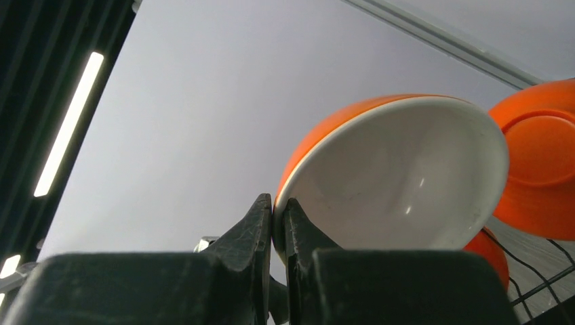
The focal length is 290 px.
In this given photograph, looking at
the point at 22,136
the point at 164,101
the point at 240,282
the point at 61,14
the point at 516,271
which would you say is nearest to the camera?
the point at 240,282

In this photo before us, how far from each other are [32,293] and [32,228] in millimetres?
3036

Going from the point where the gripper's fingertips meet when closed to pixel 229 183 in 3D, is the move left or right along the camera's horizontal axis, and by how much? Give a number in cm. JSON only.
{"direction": "left", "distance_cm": 13.6}

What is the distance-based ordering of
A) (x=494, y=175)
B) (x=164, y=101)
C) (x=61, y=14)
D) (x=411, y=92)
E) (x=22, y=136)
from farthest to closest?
(x=22, y=136)
(x=61, y=14)
(x=164, y=101)
(x=411, y=92)
(x=494, y=175)

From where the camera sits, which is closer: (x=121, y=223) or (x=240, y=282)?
(x=240, y=282)

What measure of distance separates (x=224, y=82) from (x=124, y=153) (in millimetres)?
324

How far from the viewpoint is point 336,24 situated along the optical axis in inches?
26.95

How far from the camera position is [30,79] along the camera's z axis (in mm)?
1813

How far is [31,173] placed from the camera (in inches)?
81.59

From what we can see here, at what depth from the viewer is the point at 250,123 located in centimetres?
73.0

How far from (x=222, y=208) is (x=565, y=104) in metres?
0.689

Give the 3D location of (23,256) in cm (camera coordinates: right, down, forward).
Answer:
(-207.0, 72.3, 230.7)

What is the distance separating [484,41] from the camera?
61.6 centimetres

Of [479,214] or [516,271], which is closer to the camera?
[479,214]

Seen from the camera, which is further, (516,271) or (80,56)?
(80,56)

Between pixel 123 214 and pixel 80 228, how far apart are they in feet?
0.453

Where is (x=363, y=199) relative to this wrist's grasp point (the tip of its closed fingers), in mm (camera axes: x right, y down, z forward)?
(53, 3, 35)

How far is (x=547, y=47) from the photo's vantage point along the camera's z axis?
540 mm

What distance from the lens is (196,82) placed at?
0.728 m

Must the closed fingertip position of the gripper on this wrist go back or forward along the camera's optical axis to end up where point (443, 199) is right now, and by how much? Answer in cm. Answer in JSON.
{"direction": "forward", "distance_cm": 2.1}

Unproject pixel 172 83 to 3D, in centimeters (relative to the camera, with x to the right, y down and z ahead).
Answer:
(-27.9, -20.7, 73.2)

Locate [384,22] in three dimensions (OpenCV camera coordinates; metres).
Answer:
(0.232, -0.334, 0.674)

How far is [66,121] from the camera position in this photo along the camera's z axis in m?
2.087

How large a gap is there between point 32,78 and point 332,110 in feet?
6.742

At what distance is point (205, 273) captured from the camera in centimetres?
3.3

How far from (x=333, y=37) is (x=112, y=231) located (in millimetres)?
769

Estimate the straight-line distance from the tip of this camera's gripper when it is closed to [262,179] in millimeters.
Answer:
599
